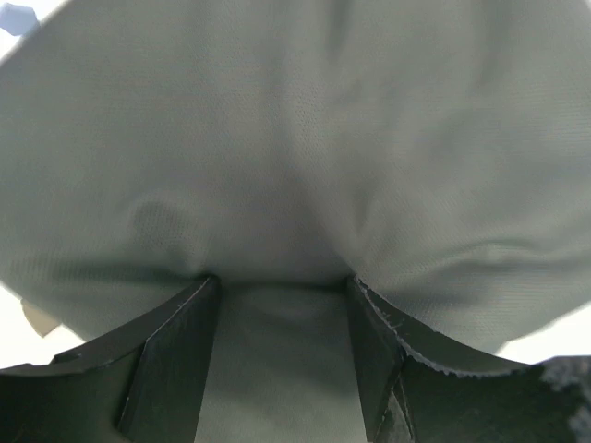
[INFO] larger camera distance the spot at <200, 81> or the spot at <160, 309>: The spot at <200, 81>
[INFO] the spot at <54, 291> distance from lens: 13.5 centimetres
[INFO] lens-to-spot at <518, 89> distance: 14.3 centimetres
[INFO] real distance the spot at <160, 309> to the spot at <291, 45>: 10.2 centimetres
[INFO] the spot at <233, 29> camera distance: 13.0 centimetres
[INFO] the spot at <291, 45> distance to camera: 13.1 centimetres
